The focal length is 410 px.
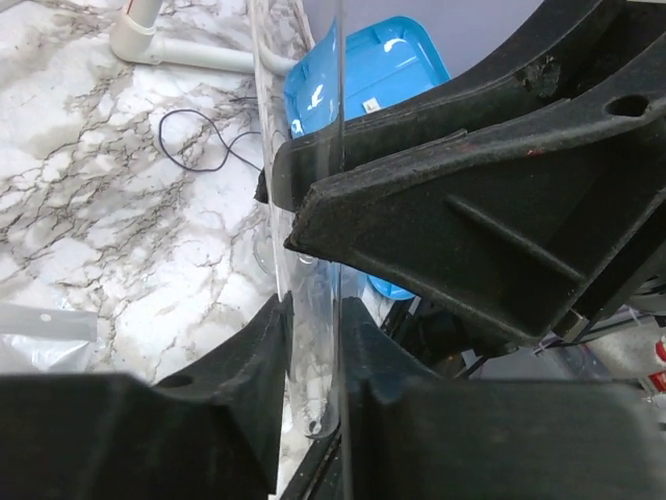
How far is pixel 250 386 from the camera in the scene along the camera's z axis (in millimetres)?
81

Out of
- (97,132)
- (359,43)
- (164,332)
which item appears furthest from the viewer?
(359,43)

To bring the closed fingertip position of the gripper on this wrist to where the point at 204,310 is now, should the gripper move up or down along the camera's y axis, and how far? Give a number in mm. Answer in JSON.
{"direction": "down", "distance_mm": 32}

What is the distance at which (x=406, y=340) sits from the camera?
542 mm

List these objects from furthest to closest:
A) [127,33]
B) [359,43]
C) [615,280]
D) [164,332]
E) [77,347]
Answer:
[359,43] → [127,33] → [164,332] → [77,347] → [615,280]

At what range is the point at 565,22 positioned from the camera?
12.1 cm

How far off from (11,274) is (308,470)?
0.29 meters

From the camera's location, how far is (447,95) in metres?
0.12

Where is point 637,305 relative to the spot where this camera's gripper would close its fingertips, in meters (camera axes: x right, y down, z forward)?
(0.143, 0.004, 0.033)

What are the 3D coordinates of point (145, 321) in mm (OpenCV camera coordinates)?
(-154, 54, 328)

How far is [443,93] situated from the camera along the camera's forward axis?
11.8cm

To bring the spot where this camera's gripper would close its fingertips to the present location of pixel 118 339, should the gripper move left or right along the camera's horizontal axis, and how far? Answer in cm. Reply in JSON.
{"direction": "left", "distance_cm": 16.0}

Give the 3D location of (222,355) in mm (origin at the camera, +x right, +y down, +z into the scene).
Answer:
(-25, 22, 90)

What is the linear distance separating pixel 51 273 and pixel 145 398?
32.1 cm

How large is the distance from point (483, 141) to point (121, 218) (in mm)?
340

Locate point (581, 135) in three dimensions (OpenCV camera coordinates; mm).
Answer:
(54, -26, 88)

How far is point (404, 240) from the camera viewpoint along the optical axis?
0.309ft

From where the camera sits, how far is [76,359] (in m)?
0.26

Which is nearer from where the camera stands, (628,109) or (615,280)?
(628,109)

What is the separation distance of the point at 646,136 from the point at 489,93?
41mm

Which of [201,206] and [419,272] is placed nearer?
[419,272]

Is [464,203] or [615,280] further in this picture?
[615,280]

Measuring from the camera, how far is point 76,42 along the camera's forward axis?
0.39 metres

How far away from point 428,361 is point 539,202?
47.2cm

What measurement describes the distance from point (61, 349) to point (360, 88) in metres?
0.45

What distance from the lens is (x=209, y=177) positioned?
43.6 centimetres

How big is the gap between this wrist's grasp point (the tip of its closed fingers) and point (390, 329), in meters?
0.40
